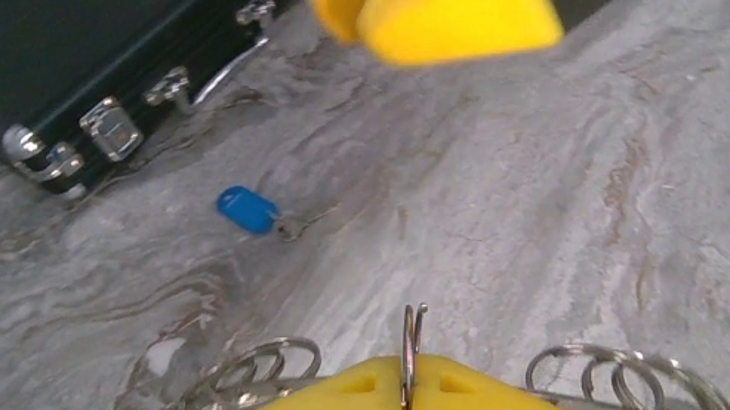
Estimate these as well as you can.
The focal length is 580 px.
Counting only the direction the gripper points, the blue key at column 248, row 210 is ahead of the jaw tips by 0.24 metres.
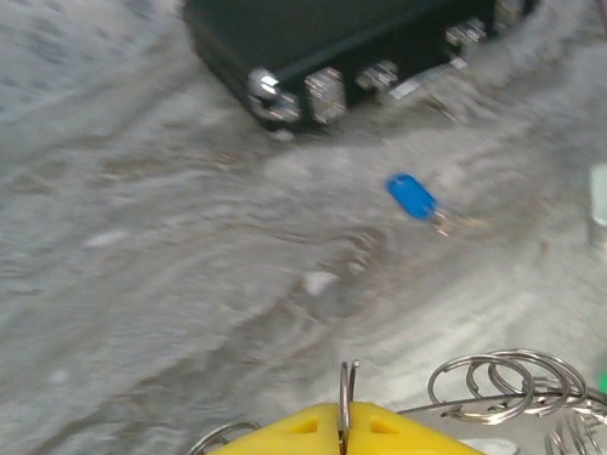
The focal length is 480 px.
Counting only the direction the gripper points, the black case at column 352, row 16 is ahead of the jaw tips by 0.37 metres.
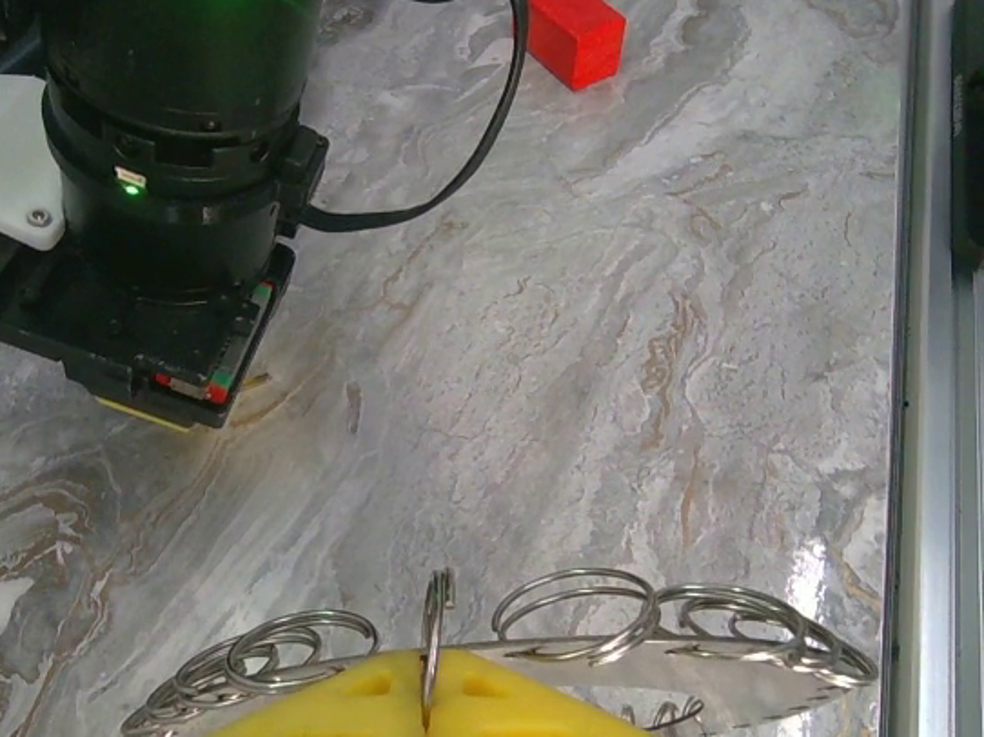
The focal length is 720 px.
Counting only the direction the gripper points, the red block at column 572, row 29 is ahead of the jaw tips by 0.33 metres.
